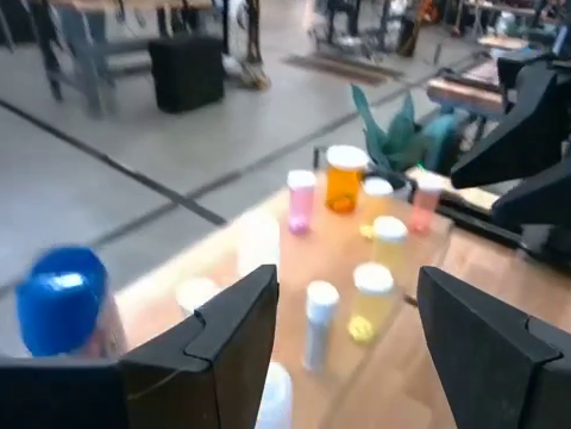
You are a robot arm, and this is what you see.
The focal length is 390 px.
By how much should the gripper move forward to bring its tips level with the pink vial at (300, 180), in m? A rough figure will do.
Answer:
0.28 m
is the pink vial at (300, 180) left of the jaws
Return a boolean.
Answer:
true
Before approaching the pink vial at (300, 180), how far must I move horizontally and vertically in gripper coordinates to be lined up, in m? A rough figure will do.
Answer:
left by 0.03 m, then down by 0.04 m
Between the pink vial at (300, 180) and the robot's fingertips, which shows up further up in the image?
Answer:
the pink vial at (300, 180)
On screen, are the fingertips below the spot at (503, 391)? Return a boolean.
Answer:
false
